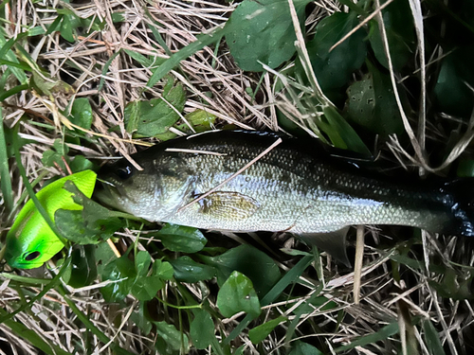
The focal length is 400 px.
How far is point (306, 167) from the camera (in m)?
0.189
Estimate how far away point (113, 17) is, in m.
0.210
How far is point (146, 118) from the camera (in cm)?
21.1
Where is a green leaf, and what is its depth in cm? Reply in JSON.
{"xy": [339, 56], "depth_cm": 18.8}
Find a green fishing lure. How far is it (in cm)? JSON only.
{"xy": [37, 229], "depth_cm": 20.9}
